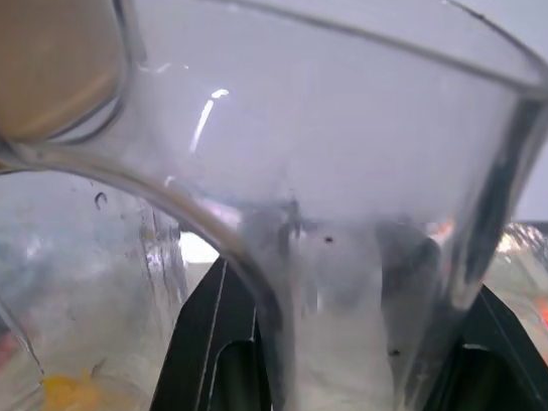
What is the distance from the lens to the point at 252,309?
0.217 ft

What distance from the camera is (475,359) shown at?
0.062 metres

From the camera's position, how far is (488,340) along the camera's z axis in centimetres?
6.3

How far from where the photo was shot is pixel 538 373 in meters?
0.064

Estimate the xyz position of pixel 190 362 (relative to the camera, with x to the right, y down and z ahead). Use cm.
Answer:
(-1.2, 2.3, 5.9)

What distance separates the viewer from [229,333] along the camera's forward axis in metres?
0.063

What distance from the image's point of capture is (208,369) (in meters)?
0.058

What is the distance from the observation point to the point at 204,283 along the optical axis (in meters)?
0.071

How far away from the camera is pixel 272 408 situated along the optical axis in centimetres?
7.0

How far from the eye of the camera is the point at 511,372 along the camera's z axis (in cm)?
6.1
